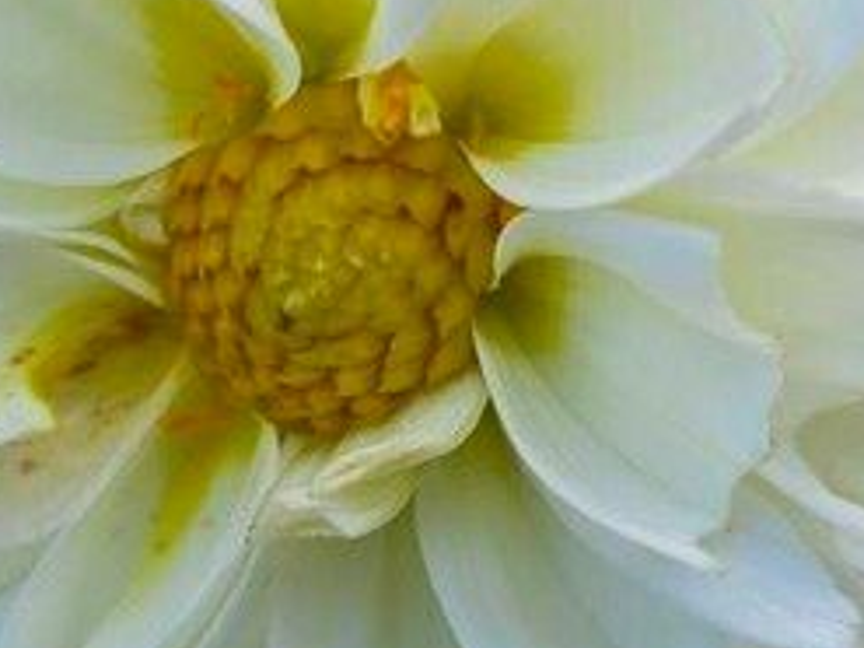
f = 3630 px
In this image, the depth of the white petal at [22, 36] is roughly 22.3 centimeters.
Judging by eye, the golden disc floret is 22.3 centimeters from the camera.
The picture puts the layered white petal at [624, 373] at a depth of 22.0 centimeters.
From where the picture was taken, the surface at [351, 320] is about 22.5 centimeters away.
